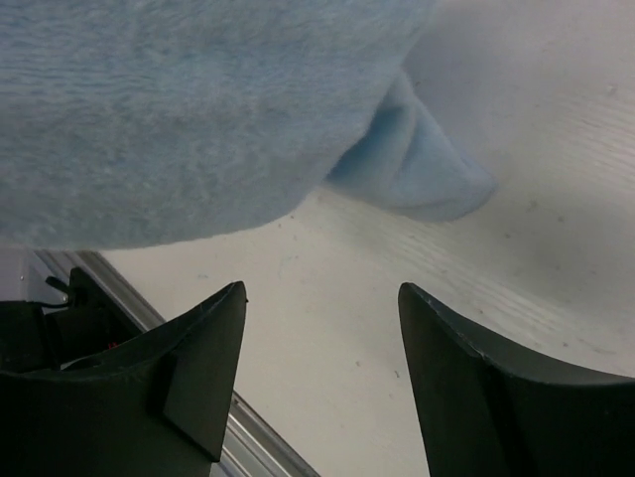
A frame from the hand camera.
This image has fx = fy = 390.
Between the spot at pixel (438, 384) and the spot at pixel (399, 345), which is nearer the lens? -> the spot at pixel (438, 384)
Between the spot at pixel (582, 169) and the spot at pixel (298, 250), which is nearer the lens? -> the spot at pixel (582, 169)
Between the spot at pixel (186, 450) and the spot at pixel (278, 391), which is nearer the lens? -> the spot at pixel (186, 450)
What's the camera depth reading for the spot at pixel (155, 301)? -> 44.0cm
